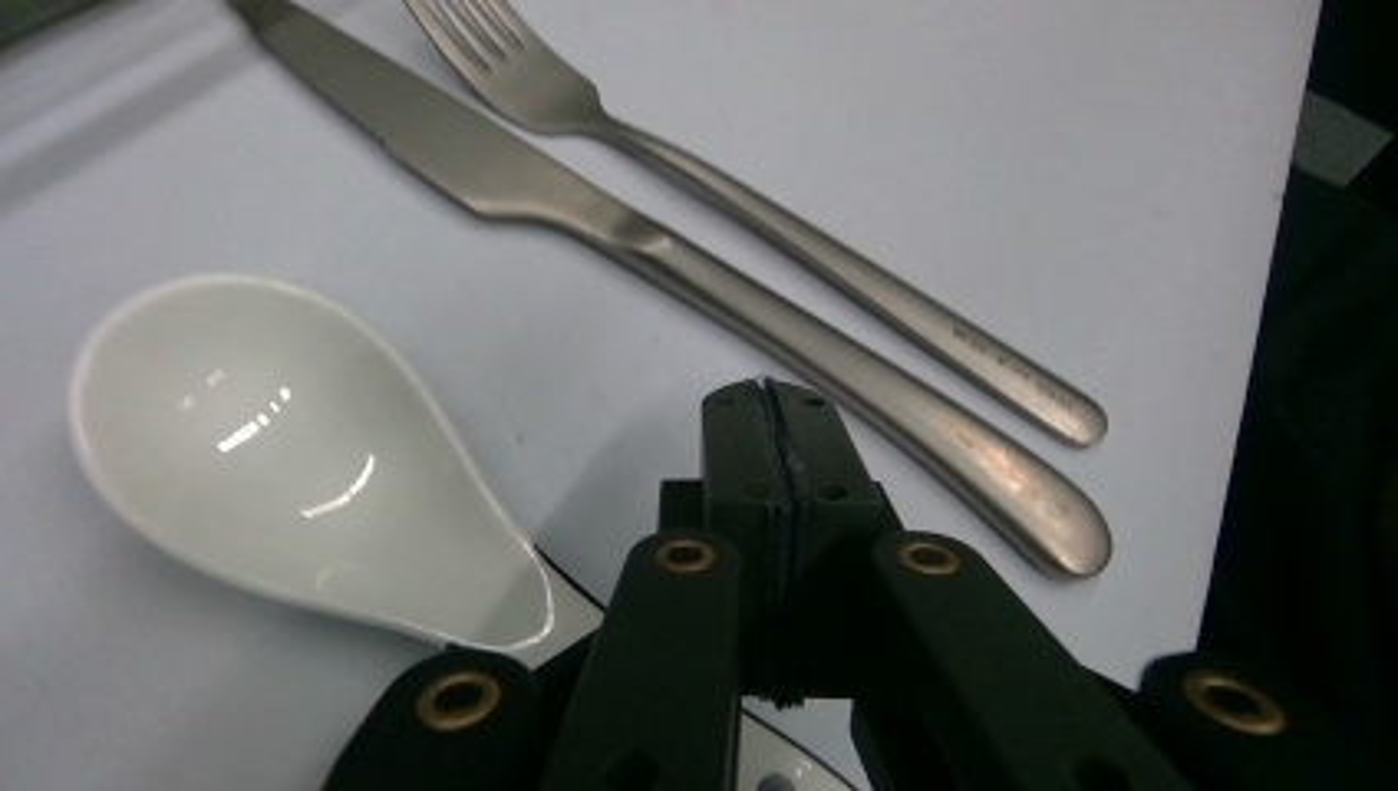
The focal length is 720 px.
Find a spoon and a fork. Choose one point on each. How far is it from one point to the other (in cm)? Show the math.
Spoon: at (275, 453), depth ≈ 10.6 cm
Fork: at (506, 64), depth ≈ 17.0 cm
Offset in the image plane ≈ 8.9 cm
Depth offset = 17.0 - 10.6 = 6.4 cm
Straight-line distance = sqrt(offset in the image plane^2 + depth offset^2) = sqrt(8.9^2 + 6.4^2) = 11.0 cm
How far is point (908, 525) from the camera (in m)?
0.138
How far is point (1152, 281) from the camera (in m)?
0.180
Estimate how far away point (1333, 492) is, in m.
0.172
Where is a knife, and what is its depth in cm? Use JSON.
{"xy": [469, 156], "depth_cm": 15.4}
